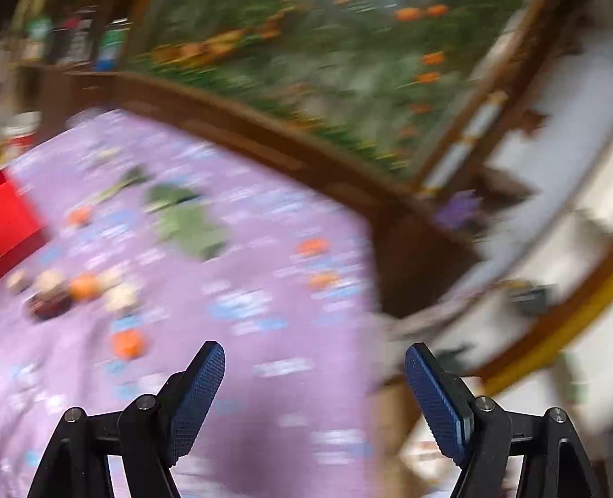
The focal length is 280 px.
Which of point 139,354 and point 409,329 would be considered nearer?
point 139,354

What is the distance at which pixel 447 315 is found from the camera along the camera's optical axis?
1.330 m

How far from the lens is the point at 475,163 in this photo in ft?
4.251

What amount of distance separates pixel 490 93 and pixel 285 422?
63.51 inches

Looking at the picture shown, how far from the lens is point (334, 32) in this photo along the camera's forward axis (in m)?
1.038

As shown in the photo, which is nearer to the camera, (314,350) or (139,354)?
(139,354)

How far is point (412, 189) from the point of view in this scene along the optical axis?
56.08 inches

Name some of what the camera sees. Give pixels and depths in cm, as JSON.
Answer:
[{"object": "orange fruit", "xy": [127, 344], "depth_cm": 27.4}]

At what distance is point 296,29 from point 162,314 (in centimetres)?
133.7

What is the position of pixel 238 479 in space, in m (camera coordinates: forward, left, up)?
(0.221, 0.077, -0.246)

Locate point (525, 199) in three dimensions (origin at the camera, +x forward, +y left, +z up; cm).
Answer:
(125.6, -127.3, 32.0)

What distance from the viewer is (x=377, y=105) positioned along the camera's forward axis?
4.156 feet

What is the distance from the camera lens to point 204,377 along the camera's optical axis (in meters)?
0.090

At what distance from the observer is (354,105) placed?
4.205ft

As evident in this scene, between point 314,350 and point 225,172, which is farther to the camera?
point 225,172

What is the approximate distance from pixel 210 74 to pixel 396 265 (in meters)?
1.462

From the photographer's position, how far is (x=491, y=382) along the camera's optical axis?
3.070 ft

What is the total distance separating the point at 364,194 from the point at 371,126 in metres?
0.364
